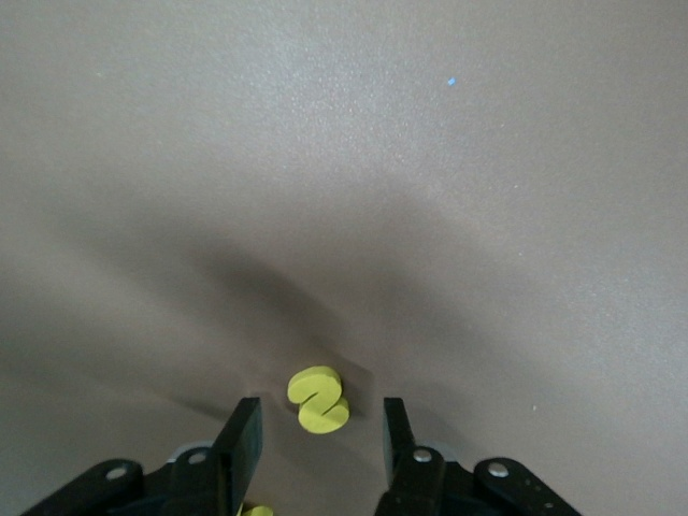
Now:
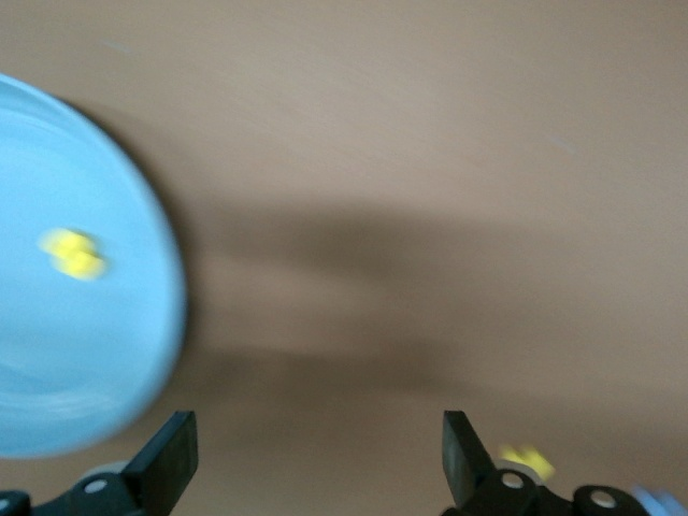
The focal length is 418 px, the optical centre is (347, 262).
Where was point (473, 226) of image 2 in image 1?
[283, 151]
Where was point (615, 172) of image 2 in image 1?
[505, 164]
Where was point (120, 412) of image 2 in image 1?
out of view
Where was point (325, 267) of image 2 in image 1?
[36, 113]
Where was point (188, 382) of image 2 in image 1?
out of view
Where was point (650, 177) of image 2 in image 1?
[546, 194]
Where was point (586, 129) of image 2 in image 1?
[489, 83]
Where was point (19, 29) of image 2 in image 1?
out of view
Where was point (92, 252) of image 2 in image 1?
out of view
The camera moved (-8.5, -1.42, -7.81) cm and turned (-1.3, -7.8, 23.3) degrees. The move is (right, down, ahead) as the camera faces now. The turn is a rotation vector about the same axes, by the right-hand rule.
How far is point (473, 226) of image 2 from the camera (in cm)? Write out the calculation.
In image 1: (283, 151)
Lens distortion: small
Without the rotation = (283, 151) rotated by (1.3, 7.8, -23.3) degrees = (299, 166)
Disparity in x = 299 - 473 = -174 px
Pixels from centre = 299 - 347 = -48 px
Depth = (focal length * move right - pixels from centre * move ahead) / disparity = (418 * (-8.5) - (-48) * (-7.81)) / (-174) = (-3553 - 374.88) / (-174) = -3927.88 / (-174) = 22.6 cm
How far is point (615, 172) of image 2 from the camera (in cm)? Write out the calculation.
In image 1: (505, 164)
Lens distortion: small
Without the rotation = (505, 164) rotated by (1.3, 7.8, -23.3) degrees = (515, 78)
Disparity in x = 515 - 615 = -100 px
Pixels from centre = 515 - 347 = 168 px
Depth = (focal length * move right - pixels from centre * move ahead) / disparity = (418 * (-8.5) - 168 * (-7.81)) / (-100) = (-3553 - (-1312.08)) / (-100) = -2240.92 / (-100) = 22.4 cm
